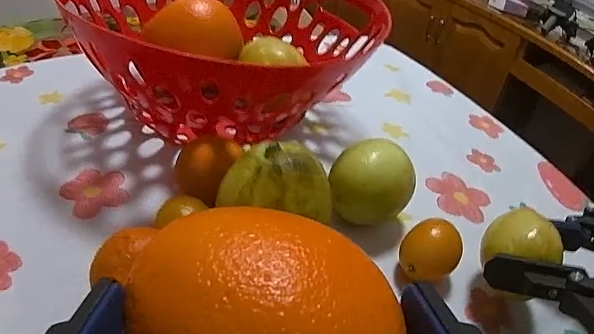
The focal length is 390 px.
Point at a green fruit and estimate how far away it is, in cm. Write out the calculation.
Location: (271, 52)
Opposite edges: (241, 49), (302, 54)
Apparent span = sqrt((302 - 241)^2 + (54 - 49)^2) = 61 px
Real span ≈ 4.7 cm
Depth = focal length * real span / apparent span = 390 * 4.7 / 61 = 30.0 cm
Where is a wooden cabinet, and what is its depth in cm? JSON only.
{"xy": [462, 33], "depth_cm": 132.2}
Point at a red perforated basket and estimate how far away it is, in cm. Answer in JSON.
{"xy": [207, 97], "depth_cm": 20.4}
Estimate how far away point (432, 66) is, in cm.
150.6
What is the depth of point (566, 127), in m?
1.279
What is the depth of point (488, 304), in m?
0.195
